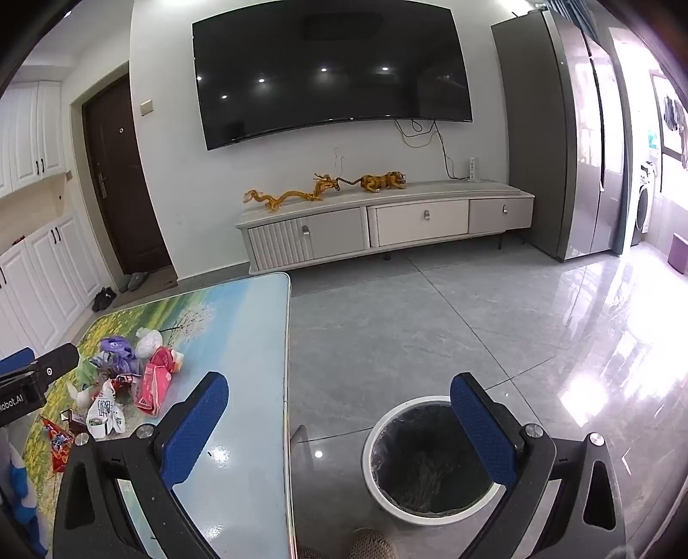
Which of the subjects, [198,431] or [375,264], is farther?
[375,264]

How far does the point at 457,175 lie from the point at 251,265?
1.406 meters

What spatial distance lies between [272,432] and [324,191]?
1.386 metres

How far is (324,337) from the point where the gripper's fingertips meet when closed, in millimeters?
924

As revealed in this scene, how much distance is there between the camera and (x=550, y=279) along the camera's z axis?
1155 millimetres

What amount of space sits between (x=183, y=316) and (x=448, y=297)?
107.8 cm

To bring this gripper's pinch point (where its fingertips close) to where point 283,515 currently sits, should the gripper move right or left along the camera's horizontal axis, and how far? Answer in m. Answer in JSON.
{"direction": "left", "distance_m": 0.048}

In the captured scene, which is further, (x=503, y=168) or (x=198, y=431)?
(x=503, y=168)

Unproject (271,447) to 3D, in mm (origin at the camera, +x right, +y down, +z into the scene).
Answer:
(-65, 142, 221)

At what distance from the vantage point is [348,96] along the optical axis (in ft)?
3.626

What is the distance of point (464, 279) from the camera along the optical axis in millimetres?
1262

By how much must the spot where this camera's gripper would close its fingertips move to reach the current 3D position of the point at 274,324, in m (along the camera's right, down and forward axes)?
(-0.097, -0.001, 0.255)

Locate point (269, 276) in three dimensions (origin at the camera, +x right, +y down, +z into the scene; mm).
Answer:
(-140, -47, 514)

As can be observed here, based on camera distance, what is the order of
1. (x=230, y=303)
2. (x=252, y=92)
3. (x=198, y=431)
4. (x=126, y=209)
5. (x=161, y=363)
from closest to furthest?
(x=198, y=431)
(x=161, y=363)
(x=230, y=303)
(x=252, y=92)
(x=126, y=209)

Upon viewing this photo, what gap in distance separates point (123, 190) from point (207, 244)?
1286mm

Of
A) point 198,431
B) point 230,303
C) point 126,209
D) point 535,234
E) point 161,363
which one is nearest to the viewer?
point 198,431

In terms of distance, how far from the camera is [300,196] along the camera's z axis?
1.327m

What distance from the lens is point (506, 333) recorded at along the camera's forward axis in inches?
35.52

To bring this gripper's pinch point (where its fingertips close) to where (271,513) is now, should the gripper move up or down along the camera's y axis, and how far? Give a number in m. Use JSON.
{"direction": "down", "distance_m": 0.143}

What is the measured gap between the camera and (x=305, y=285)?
55.42 inches

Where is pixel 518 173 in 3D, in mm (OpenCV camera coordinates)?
(1281, -901, 1413)

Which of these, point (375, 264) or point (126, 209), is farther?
point (126, 209)

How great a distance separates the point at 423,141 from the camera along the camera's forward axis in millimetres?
1350

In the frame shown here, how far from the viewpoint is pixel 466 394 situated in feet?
0.296

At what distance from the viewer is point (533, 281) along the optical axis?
1165 millimetres

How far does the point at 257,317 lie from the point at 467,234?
55.15 inches

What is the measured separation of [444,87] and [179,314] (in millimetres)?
1727
